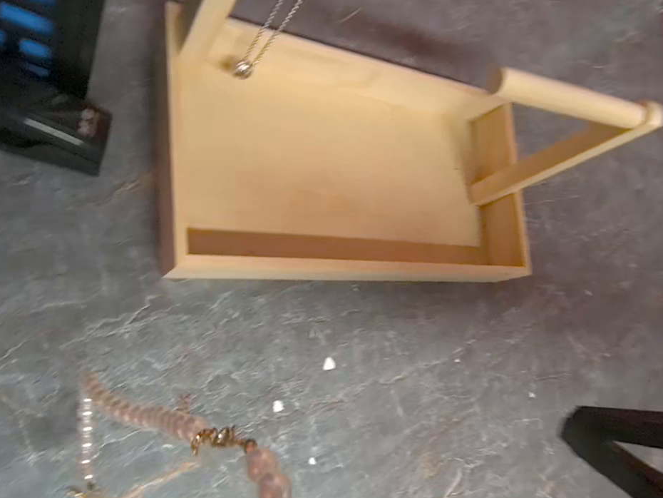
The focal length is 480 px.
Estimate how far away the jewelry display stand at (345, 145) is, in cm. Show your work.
Real size ≈ 32.6 cm
Edges: (165, 26), (529, 268)
Size in the image = √((529 - 165)² + (268 - 26)²) = 437 px
Depth = focal length · real size / size in the image = 480 · 32.6 / 437 = 35.8 cm
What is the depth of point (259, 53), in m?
0.328
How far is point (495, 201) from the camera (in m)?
0.429
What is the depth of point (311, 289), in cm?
34.9
